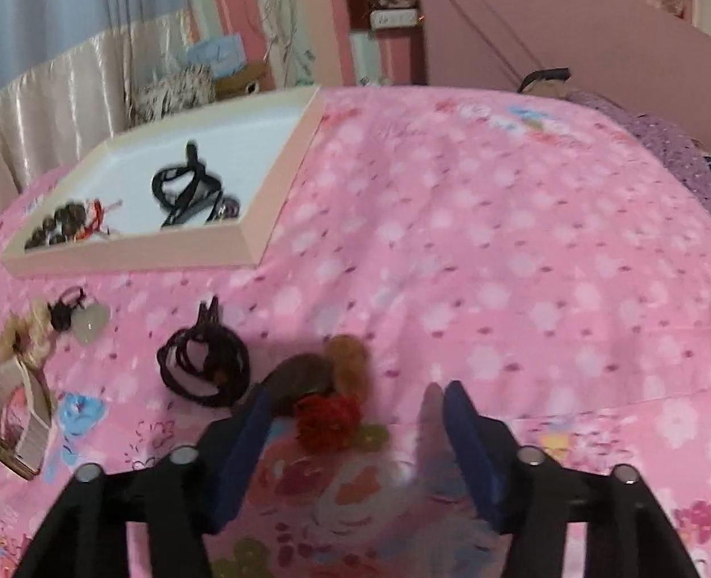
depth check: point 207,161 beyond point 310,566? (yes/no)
Yes
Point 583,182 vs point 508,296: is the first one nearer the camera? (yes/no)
No
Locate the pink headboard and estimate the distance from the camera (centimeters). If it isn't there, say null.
581,47, 74.2 cm
